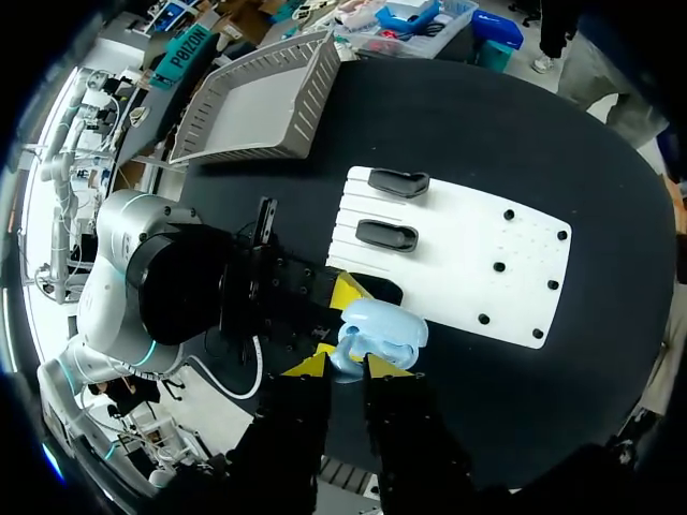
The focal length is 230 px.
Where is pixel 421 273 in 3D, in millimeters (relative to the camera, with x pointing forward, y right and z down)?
(246, 82, 4)

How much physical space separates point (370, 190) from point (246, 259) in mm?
178

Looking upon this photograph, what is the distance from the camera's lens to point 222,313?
0.144 m

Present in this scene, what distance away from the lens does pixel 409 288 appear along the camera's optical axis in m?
0.251

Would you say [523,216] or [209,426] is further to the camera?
[209,426]

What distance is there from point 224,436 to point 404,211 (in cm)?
278.3

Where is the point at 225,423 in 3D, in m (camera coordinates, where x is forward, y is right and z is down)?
(1.654, -1.241, 1.563)

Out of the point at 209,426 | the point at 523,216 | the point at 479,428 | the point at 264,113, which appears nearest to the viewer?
the point at 523,216

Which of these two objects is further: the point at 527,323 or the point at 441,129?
the point at 441,129

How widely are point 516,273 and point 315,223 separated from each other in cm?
26.1

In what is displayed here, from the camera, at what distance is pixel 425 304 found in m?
0.245

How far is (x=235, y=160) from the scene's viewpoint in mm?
343

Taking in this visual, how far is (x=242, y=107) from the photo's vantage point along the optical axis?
0.354 metres

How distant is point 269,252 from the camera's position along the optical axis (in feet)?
0.469

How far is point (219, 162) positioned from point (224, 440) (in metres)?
2.789

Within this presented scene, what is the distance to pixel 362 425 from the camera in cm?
28.6

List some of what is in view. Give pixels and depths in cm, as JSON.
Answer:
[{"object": "case", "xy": [385, 329], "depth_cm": 11.0}]

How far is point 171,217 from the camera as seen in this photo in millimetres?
153
